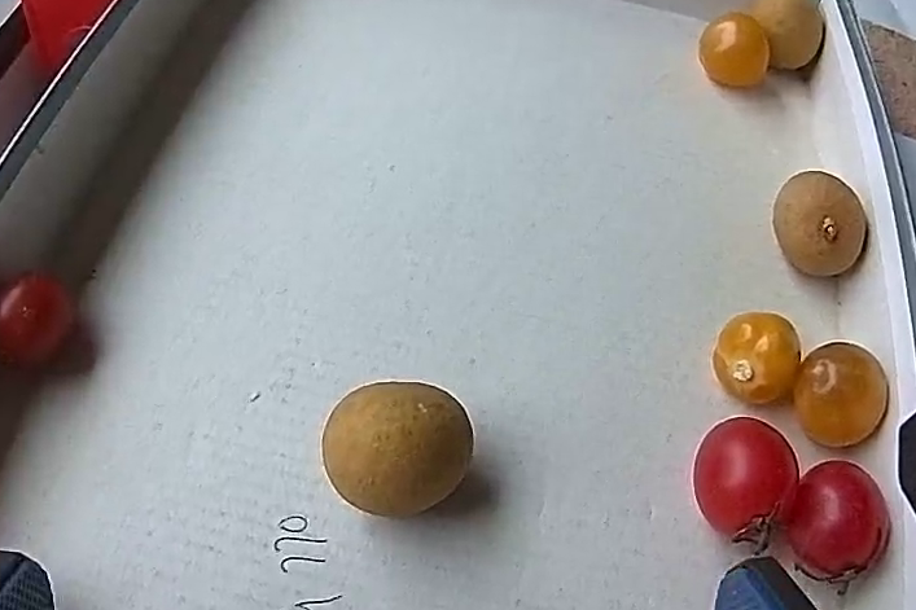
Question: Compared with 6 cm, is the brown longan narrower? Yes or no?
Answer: yes

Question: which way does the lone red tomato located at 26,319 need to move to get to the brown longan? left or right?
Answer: right

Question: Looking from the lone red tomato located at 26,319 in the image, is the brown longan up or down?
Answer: down

